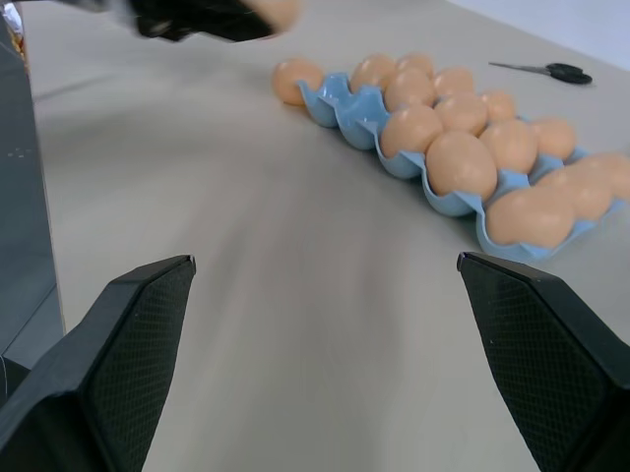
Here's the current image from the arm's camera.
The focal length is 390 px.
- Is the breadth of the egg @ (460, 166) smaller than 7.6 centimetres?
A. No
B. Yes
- B
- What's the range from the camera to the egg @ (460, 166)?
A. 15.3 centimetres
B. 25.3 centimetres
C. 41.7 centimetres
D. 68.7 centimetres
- B
